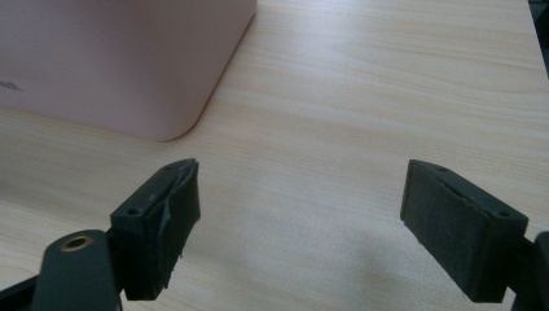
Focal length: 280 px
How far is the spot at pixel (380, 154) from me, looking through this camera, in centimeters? 15
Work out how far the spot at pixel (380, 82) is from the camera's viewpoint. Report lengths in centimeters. 18
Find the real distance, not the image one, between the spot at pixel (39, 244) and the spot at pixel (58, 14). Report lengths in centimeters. 11
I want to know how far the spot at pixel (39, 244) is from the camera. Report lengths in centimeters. 14
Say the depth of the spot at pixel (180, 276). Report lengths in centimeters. 12
